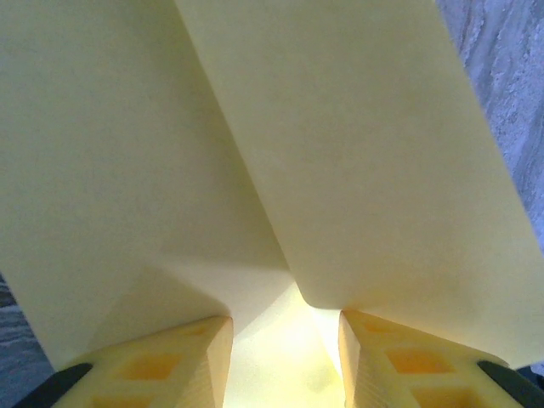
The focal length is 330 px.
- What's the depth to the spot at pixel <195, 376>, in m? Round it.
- 0.06m
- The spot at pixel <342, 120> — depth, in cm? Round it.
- 7cm
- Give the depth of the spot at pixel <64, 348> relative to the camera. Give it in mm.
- 65mm
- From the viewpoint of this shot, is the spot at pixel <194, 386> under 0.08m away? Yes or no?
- yes
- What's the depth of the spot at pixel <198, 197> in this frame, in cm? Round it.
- 7cm
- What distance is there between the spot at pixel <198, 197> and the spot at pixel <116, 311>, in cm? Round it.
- 3cm
